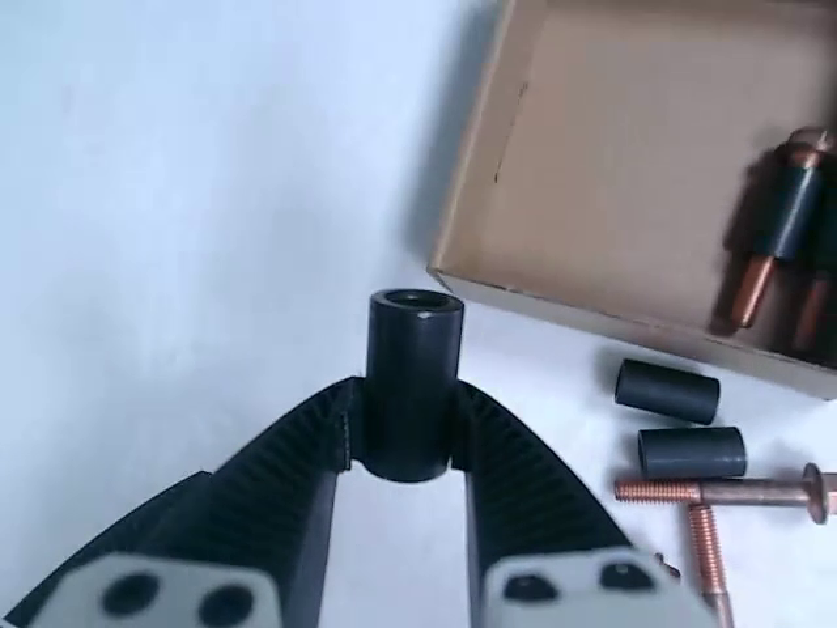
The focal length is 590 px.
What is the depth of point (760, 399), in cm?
22.1
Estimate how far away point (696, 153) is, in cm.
23.5
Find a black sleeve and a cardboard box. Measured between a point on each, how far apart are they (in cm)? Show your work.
Black sleeve: at (416, 353), depth ≈ 11.9 cm
Cardboard box: at (576, 308), depth ≈ 19.4 cm
Gap across the image ≈ 5.2 cm
Depth gap = 19.4 - 11.9 = 7.5 cm
Total distance = √(gap across the image² + depth gap²) = √(5.2² + 7.5²) = 9.1 cm
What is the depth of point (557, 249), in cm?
24.4
